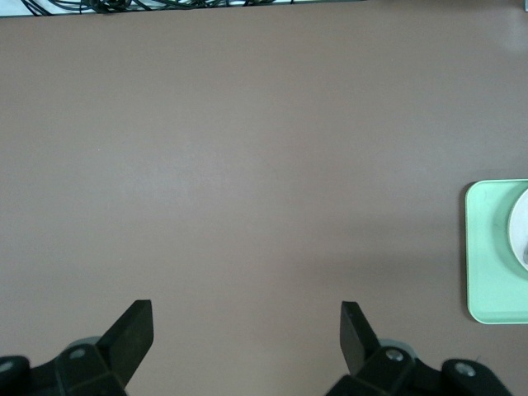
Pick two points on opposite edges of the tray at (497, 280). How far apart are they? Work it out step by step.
Actual size: about 26.4 cm
Edges: (497, 180), (497, 323)
Size in the image = 323 - 180 = 143 px
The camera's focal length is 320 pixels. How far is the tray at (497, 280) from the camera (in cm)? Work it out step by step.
Distance = focal length * actual size / size in the image = 320 * 26.4 / 143 = 59.1 cm
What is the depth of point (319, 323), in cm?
59.7
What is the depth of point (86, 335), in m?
0.614
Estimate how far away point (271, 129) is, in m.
0.596
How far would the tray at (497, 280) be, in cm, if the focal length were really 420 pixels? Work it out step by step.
Distance = focal length * actual size / size in the image = 420 * 26.4 / 143 = 77.5 cm
